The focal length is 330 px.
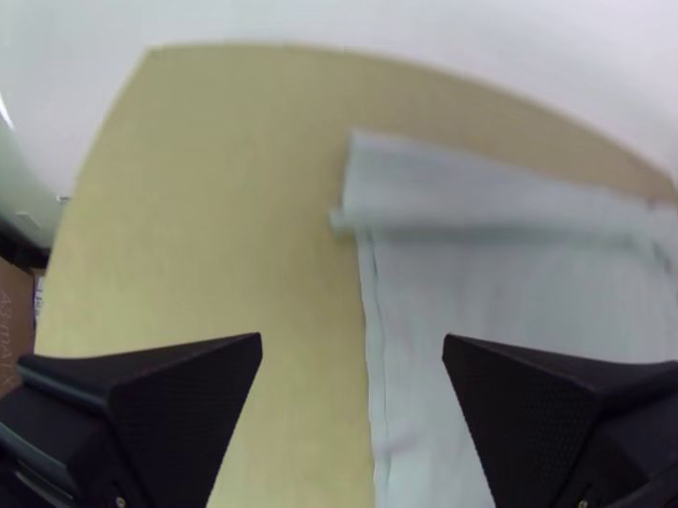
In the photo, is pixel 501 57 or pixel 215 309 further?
pixel 501 57

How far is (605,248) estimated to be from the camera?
0.329m

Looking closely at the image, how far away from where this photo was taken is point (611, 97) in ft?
1.331

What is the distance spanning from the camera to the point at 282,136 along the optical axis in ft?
0.986

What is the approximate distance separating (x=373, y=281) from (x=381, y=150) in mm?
139

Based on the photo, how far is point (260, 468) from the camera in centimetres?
18.5

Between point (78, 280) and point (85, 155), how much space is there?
0.147 m

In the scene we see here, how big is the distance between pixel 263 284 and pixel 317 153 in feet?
0.448

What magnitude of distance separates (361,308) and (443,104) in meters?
0.285

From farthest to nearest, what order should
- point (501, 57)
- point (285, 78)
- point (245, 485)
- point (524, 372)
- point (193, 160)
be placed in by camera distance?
point (501, 57) > point (285, 78) > point (193, 160) > point (245, 485) > point (524, 372)

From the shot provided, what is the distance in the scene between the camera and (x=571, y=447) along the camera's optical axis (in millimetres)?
41

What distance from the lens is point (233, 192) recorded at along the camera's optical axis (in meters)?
0.268

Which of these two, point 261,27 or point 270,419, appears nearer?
point 270,419

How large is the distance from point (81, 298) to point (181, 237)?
0.107 meters

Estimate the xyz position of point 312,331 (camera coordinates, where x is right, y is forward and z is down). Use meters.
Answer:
(-0.020, 0.233, 0.057)

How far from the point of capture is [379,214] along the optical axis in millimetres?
283

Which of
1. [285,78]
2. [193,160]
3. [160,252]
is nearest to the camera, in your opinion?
[160,252]

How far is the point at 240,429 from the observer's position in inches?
7.68

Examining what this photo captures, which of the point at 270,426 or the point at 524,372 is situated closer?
the point at 524,372

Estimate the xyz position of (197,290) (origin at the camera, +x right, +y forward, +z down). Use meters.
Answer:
(-0.107, 0.230, 0.027)

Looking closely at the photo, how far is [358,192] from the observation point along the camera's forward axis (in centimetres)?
28.8

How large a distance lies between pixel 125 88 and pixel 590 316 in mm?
616

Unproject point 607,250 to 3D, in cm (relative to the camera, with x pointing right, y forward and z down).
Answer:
(36.2, 32.9, -0.6)
